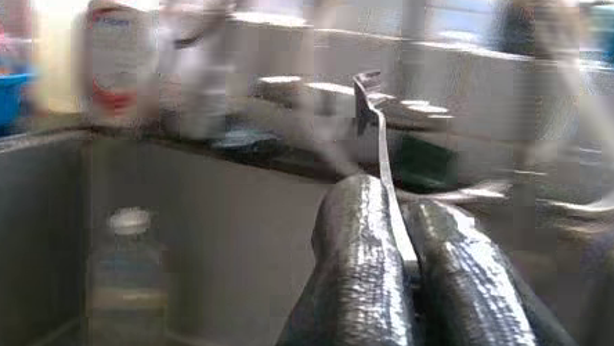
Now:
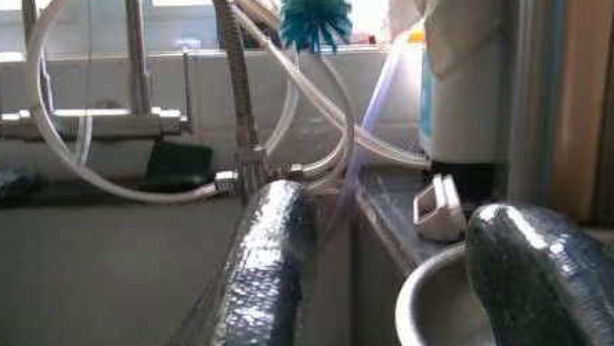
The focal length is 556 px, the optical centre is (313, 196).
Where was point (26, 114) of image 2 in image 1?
[293, 80]
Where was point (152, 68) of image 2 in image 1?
[423, 58]
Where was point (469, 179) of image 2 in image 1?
out of view
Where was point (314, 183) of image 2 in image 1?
[574, 225]
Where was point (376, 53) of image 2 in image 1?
out of view
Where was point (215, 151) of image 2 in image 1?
[461, 158]
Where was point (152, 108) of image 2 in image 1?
[412, 99]
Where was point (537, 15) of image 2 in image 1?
out of view
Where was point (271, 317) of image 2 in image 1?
on the gripper
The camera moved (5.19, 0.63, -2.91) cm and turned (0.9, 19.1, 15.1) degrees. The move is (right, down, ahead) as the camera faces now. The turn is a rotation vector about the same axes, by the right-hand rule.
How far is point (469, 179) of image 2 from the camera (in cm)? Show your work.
Same point in image 1: out of view, so can't triangulate
Depth ≈ 48.9 cm
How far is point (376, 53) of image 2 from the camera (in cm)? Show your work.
Same point in image 1: out of view, so can't triangulate
Depth ≈ 57.9 cm
